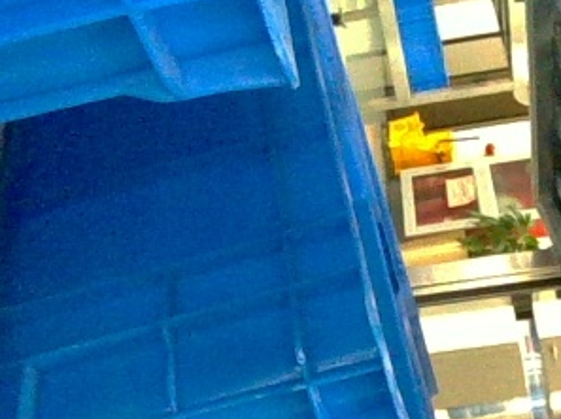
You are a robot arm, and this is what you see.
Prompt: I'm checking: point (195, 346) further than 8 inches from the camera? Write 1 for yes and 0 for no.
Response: 1

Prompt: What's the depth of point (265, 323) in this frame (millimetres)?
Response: 282 millimetres

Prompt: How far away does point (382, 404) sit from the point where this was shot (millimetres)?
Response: 274 millimetres

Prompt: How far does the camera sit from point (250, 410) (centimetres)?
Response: 27.1 centimetres

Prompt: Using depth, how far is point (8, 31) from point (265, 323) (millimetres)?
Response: 145 millimetres

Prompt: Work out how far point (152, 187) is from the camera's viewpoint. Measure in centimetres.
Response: 34.9 centimetres

